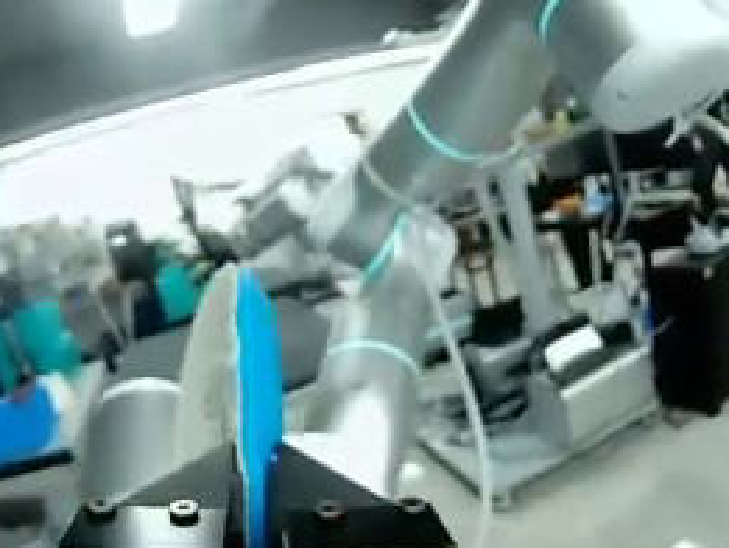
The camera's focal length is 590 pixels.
camera to the spot at (336, 82) distance pls
Answer in m. -> 5.56m
distance camera the spot at (51, 166)
Answer in m. -> 4.99m
the depth at the spot at (599, 434) (m)? -> 1.94m
What's the distance to the spot at (548, 420) from the camera position (m)? -> 1.99m
What's the spatial distance between the spot at (336, 82) and the spot at (51, 166) (m)? -> 2.90m
Report the point-to-point distance between the spot at (601, 6) and the spot at (694, 331). Answer in m. -> 1.93m
